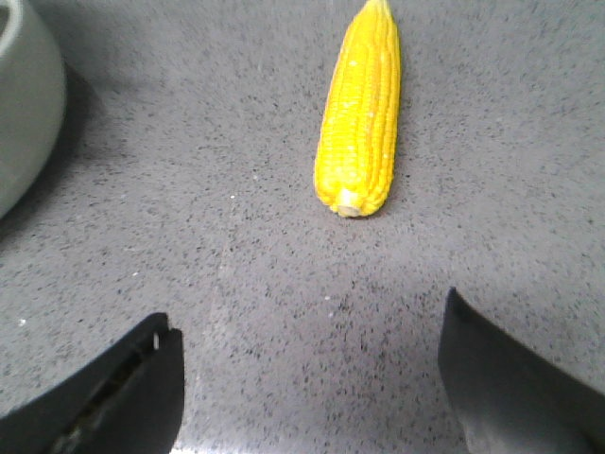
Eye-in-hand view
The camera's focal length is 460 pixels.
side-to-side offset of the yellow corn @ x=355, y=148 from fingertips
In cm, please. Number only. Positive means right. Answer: 3.0
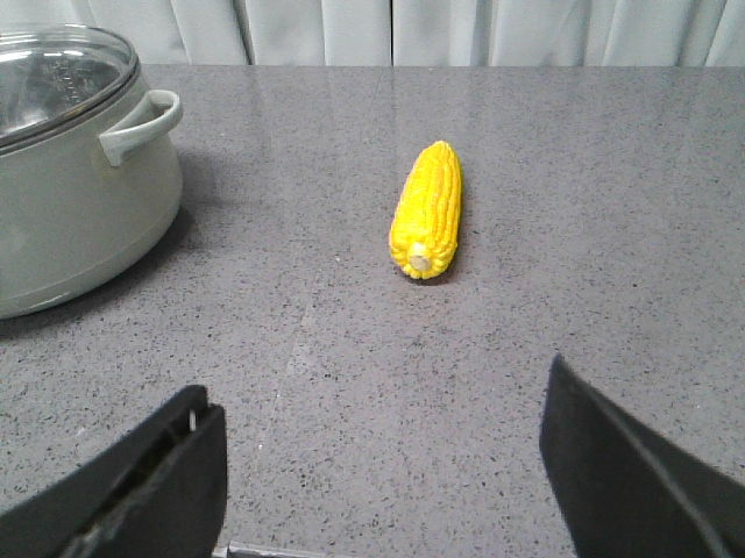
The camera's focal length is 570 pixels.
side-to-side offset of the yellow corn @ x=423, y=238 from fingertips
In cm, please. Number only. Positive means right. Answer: 3.3
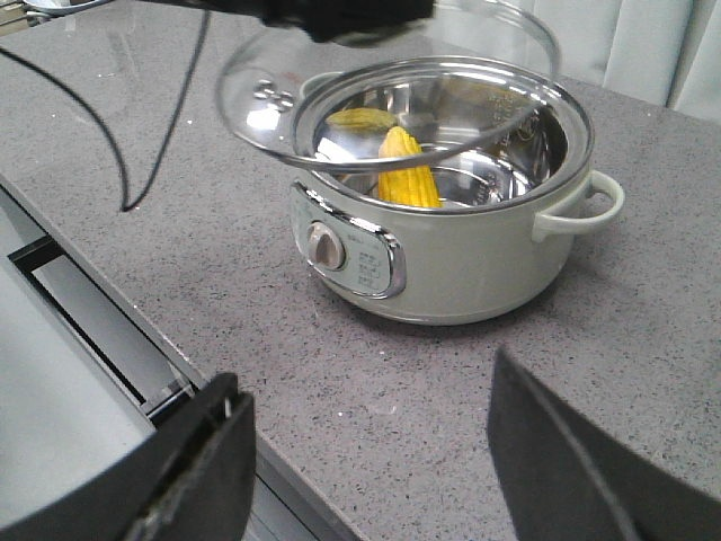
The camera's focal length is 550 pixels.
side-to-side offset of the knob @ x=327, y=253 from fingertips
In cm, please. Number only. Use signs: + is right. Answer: -2.8
